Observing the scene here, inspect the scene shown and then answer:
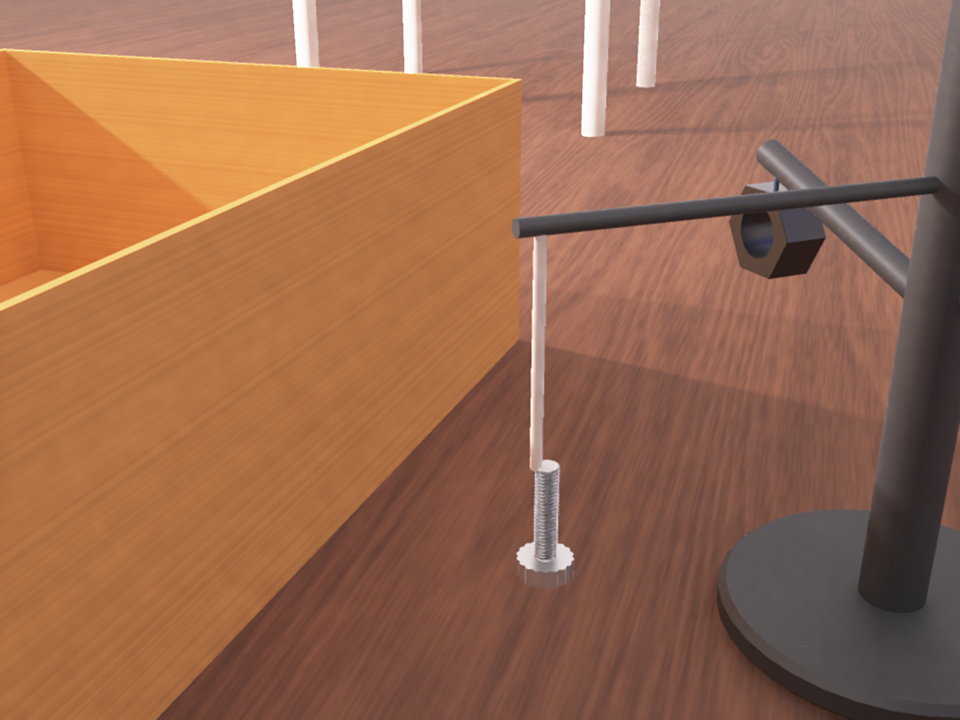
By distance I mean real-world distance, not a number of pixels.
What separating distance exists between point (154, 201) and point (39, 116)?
0.356 ft

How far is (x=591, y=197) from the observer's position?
1063 mm

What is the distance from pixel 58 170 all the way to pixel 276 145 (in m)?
0.19

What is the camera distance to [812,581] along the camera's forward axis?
44.7 cm

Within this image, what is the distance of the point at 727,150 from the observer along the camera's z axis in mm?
1253

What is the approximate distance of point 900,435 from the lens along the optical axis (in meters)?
0.40

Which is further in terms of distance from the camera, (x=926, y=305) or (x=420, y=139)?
(x=420, y=139)

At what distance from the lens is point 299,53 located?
1.40 meters

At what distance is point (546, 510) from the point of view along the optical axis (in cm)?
35.3

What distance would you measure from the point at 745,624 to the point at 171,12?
2642 mm

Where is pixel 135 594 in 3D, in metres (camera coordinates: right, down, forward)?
(-0.117, 0.080, 0.371)

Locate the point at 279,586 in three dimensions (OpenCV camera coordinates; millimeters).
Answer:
(-86, 97, 466)

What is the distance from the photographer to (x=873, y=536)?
42.4 centimetres

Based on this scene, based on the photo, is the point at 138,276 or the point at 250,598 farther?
the point at 250,598

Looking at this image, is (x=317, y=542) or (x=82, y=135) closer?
(x=317, y=542)

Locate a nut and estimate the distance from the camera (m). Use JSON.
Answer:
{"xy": [789, 238], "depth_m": 0.470}

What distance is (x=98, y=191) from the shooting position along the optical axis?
2.642 ft

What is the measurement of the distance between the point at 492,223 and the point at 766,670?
32.5cm
